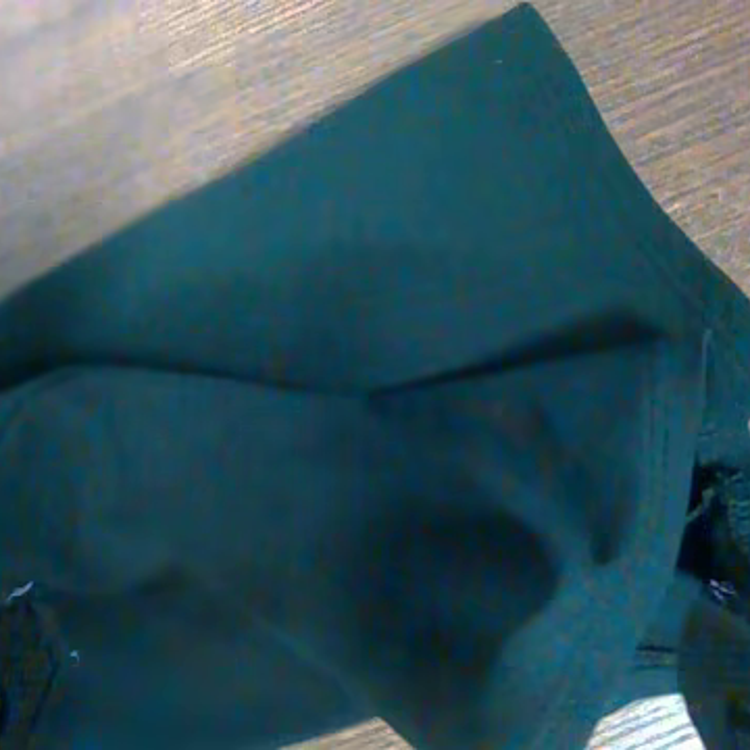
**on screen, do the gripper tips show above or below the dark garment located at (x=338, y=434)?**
below

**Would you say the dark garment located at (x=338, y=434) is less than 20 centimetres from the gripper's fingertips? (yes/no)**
yes

